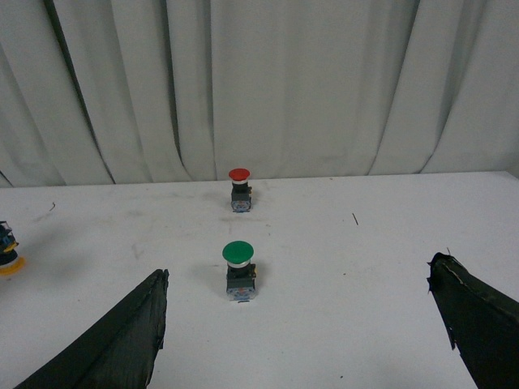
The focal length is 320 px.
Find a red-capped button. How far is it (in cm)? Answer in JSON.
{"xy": [238, 174], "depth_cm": 57.5}
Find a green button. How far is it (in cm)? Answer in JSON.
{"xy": [238, 251], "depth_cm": 39.3}
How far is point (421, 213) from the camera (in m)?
0.582
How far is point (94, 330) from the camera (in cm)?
7.4
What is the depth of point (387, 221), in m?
0.566
